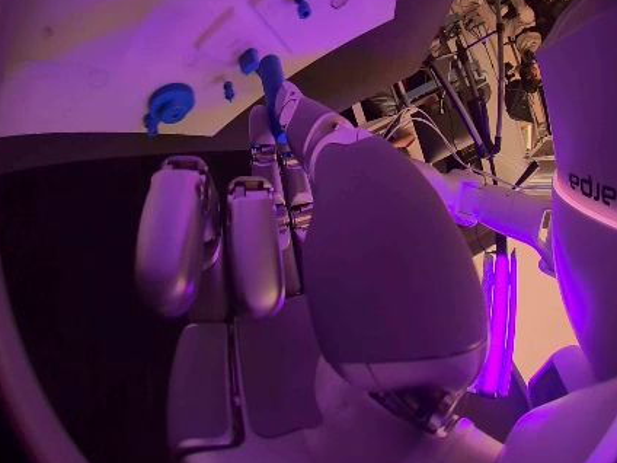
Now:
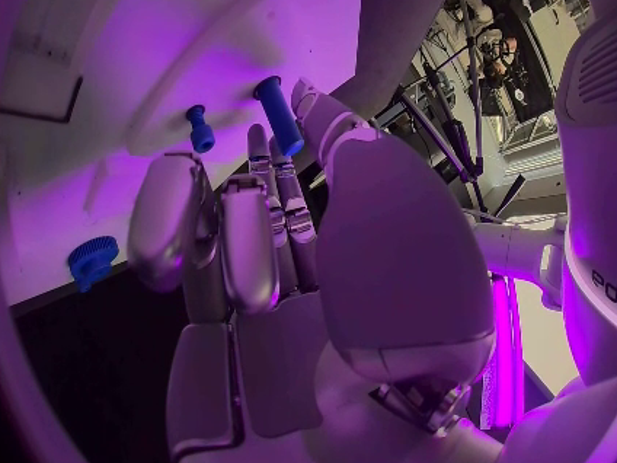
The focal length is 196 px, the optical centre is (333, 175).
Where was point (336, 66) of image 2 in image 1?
[381, 4]
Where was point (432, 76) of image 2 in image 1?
[463, 53]
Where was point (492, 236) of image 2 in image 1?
[498, 196]
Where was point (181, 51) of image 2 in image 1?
out of view
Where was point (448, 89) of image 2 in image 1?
[481, 78]
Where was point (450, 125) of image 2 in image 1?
[474, 103]
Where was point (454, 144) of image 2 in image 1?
[476, 121]
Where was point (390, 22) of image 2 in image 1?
out of view
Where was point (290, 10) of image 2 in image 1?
out of view
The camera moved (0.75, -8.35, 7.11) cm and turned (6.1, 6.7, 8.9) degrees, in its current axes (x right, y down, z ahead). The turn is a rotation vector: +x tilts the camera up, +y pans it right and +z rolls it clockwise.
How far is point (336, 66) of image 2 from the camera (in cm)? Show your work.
In image 1: (381, 4)
Lens distortion: too large to triangulate
Depth ≈ 18.2 cm
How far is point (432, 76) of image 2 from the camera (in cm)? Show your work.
In image 1: (463, 53)
Lens distortion: too large to triangulate
Depth ≈ 58.7 cm
